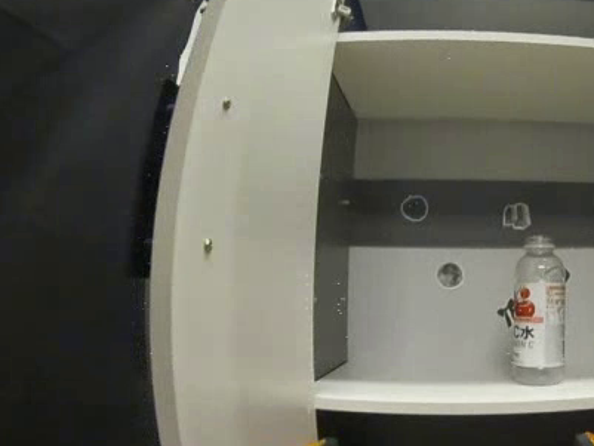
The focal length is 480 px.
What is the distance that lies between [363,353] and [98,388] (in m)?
0.604

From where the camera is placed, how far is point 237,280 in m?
0.299

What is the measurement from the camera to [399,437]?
651 millimetres

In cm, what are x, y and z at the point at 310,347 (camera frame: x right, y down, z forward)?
(0.8, 13.2, 43.5)

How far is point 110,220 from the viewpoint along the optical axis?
1.019 meters

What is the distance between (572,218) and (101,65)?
1.051 m

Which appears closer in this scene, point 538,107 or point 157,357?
point 157,357

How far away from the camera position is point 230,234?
29.1 cm

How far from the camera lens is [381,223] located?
71.0 cm

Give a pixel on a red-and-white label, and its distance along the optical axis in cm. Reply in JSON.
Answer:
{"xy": [536, 332], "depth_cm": 45.1}

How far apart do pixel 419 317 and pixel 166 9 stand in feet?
3.773

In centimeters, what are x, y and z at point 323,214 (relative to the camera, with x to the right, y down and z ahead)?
(3.1, -1.2, 56.1)

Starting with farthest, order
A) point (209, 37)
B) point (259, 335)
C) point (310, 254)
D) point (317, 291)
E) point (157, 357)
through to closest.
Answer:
point (317, 291)
point (310, 254)
point (259, 335)
point (209, 37)
point (157, 357)

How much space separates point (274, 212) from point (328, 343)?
287 mm

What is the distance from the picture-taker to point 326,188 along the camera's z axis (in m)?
0.566

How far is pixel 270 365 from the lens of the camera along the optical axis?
0.342 m

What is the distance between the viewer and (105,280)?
98.0 centimetres

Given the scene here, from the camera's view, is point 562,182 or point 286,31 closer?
point 286,31
